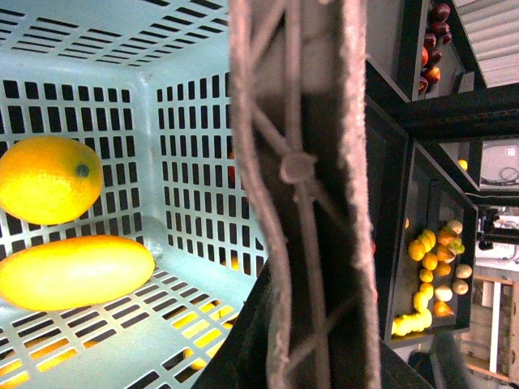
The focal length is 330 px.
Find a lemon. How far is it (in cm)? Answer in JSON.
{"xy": [49, 178], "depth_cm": 21.5}
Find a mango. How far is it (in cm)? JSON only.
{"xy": [73, 271], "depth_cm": 24.4}
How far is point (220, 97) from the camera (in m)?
0.269
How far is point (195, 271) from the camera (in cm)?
32.7
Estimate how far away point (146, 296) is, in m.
0.300
